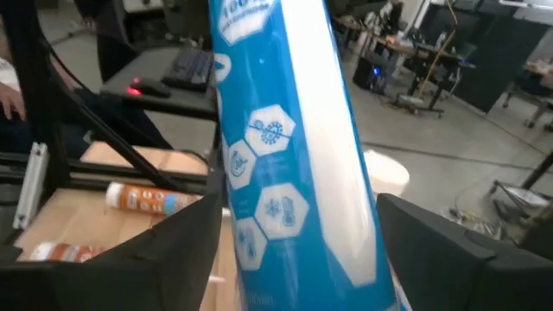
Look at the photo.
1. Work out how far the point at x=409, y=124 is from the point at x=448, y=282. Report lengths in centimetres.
429 cm
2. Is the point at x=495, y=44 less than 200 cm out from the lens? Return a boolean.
false
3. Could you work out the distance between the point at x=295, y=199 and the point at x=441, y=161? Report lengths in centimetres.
360 cm
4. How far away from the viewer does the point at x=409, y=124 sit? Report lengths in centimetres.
391 cm
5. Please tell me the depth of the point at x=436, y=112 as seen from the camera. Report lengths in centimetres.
465 cm
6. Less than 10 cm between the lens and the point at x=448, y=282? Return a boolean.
true
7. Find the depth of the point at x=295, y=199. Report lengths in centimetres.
9 cm
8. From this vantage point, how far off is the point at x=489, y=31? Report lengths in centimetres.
417 cm
